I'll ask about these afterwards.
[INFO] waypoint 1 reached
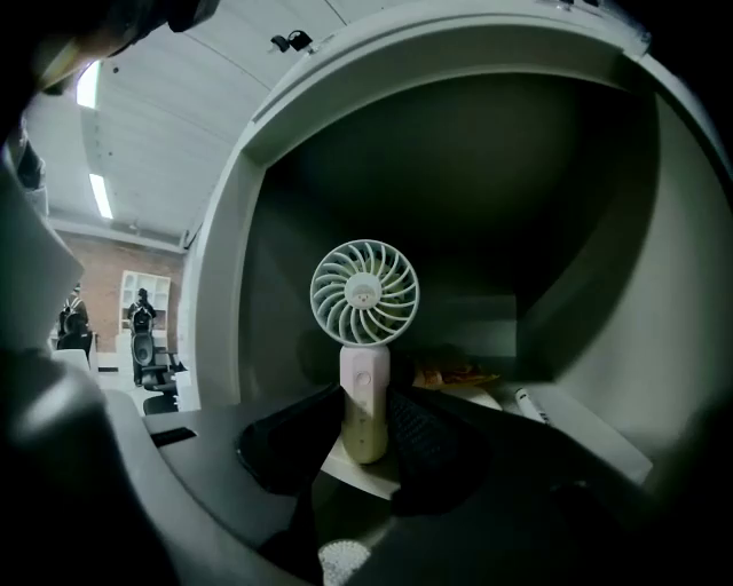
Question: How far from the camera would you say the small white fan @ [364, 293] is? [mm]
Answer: 98

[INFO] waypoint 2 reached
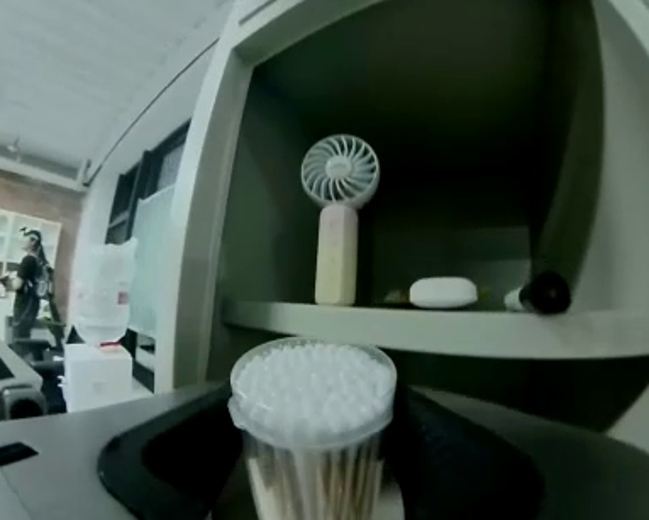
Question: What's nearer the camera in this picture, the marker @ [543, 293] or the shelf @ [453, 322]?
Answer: marker

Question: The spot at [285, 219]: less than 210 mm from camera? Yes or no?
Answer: No

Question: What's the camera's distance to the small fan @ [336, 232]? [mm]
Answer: 184

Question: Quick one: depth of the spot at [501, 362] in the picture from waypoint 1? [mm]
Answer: 300

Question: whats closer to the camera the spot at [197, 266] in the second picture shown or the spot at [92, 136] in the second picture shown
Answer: spot at [197, 266] in the second picture shown

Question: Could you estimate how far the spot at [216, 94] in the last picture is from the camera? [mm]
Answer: 170

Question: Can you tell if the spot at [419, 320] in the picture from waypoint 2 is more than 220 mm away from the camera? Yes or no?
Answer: No

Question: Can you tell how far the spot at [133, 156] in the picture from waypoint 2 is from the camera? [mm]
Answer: 2402

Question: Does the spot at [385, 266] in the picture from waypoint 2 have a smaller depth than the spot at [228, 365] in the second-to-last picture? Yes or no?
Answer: No

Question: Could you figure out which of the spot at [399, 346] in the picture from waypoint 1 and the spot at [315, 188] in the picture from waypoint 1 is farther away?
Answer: spot at [399, 346] in the picture from waypoint 1

